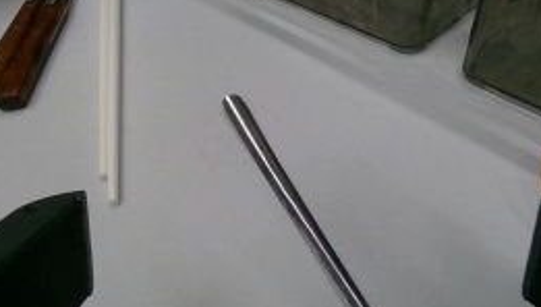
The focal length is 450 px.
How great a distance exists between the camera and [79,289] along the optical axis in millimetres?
82

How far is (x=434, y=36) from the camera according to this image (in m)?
0.229

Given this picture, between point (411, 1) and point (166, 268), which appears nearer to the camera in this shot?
point (166, 268)

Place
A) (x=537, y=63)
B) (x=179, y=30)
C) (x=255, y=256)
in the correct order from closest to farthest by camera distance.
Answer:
(x=255, y=256)
(x=537, y=63)
(x=179, y=30)

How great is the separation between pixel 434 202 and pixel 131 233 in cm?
11.5

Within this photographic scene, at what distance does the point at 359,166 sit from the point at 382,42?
0.086 meters

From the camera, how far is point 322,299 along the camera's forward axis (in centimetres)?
14.5

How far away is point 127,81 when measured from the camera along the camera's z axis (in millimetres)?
242

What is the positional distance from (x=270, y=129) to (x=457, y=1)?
115 millimetres

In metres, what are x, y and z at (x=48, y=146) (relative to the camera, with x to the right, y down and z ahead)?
(-0.106, -0.003, 0.214)

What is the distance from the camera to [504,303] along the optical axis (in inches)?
5.40

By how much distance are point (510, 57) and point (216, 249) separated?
0.461 feet

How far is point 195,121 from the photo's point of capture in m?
0.213

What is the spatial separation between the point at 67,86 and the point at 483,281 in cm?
22.1

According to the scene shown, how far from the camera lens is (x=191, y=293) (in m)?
0.152

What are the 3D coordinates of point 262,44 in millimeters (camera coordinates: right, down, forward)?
(-5, -59, 249)

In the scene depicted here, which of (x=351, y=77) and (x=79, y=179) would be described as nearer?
(x=79, y=179)

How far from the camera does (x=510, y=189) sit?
0.165 meters

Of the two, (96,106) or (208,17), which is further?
(208,17)

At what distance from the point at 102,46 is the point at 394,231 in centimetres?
20.2

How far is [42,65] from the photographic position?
0.259 metres

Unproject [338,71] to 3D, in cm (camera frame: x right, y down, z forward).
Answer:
(3.3, -4.0, 22.4)

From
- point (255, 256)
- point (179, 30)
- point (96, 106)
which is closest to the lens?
point (255, 256)
